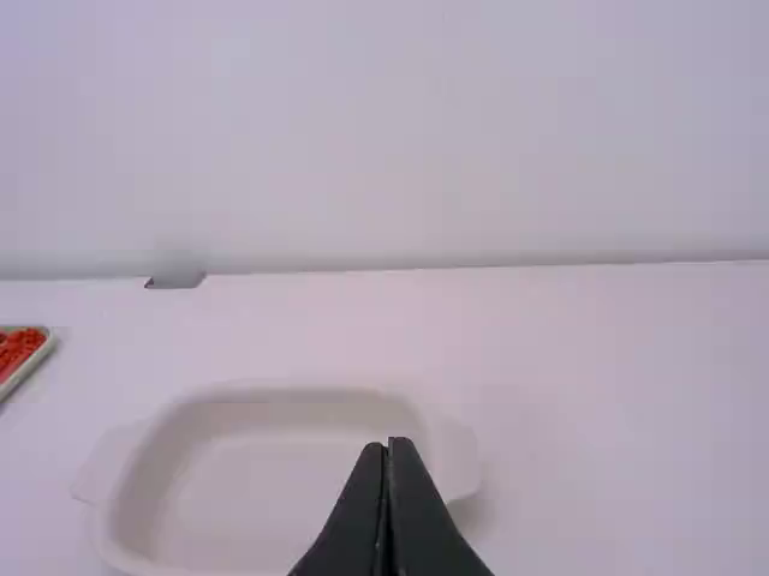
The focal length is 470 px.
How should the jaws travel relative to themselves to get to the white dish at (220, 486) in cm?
left by 11.3, down by 18.1, forward by 15.6

